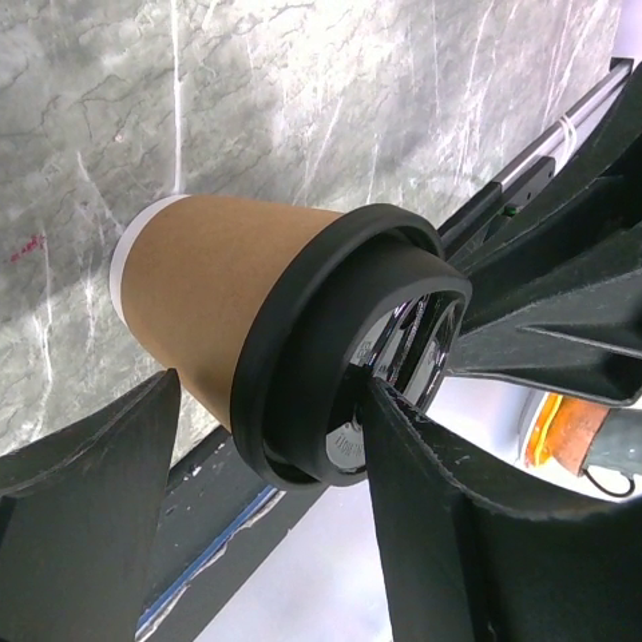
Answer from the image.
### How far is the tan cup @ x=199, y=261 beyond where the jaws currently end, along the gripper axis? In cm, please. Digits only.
2.8

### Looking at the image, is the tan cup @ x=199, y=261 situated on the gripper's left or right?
left

